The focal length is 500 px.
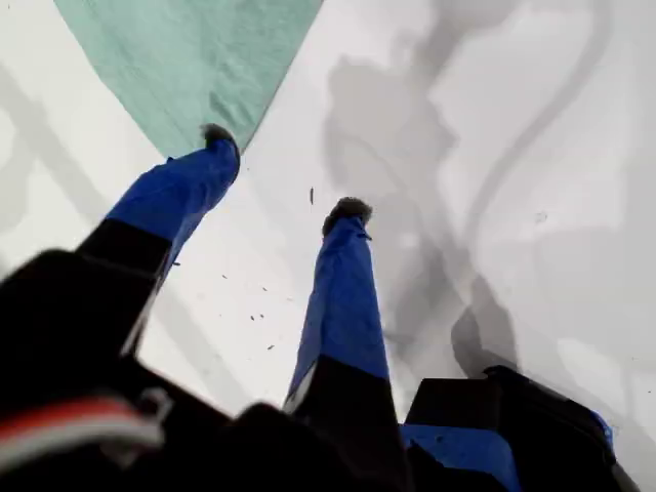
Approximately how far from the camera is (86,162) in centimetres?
38.3

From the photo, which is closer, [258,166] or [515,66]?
[515,66]

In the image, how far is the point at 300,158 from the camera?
1.040ft

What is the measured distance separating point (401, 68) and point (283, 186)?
10.3cm

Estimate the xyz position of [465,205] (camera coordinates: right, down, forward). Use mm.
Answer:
(80, -23, 285)

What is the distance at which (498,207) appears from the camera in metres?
0.277

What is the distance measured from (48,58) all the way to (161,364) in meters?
0.245

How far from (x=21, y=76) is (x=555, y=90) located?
1.214 feet

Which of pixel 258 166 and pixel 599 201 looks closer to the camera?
pixel 599 201

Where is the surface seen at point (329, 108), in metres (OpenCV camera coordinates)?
(0.003, -0.083, 0.302)

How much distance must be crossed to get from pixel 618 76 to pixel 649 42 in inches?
0.71

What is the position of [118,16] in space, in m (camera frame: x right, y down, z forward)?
(-0.138, -0.154, 0.341)

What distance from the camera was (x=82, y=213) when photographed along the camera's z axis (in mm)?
398

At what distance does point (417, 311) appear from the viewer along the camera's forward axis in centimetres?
31.4

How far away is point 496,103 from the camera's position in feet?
0.862

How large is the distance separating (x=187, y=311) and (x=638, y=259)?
0.297 metres

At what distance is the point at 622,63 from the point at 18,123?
1.339 ft

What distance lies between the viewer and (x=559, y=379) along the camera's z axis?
0.289 m

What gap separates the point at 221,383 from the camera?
1.289 feet

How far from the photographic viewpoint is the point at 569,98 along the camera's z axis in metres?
0.249
